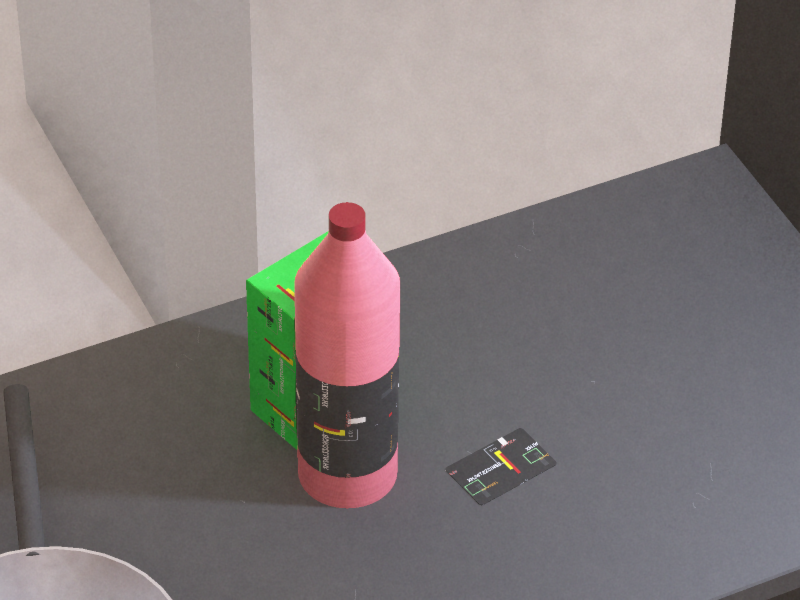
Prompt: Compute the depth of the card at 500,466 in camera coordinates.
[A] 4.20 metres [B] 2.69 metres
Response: [B] 2.69 metres

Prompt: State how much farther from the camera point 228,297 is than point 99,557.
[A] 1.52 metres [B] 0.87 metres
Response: [A] 1.52 metres

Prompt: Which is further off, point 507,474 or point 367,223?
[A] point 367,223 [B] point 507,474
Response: [A] point 367,223

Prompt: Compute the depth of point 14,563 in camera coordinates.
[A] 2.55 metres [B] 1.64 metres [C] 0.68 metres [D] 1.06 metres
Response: [A] 2.55 metres

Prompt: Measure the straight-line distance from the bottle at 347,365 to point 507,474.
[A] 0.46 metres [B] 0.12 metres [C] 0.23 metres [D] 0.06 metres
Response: [C] 0.23 metres

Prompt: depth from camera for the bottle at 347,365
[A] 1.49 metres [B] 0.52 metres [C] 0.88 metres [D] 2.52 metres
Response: [D] 2.52 metres

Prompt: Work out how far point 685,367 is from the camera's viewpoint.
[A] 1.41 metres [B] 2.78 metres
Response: [B] 2.78 metres

